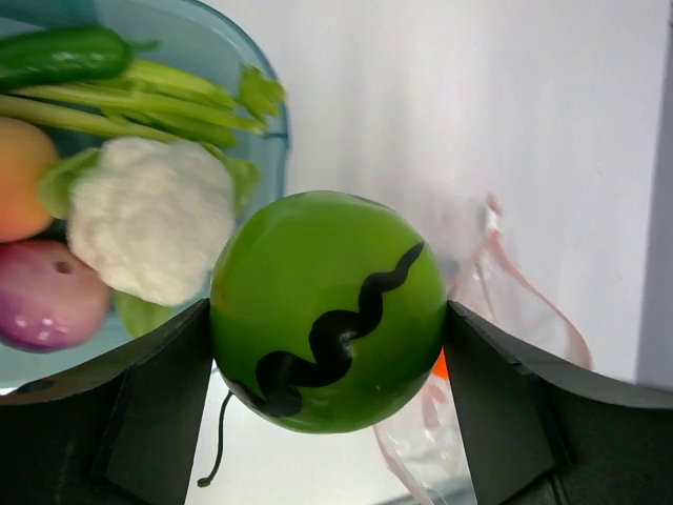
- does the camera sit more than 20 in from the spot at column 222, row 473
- no
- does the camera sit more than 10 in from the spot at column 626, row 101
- yes
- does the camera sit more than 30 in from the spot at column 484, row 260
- no
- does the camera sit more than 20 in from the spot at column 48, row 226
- no
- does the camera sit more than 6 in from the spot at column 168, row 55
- yes
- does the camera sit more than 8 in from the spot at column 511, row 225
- yes
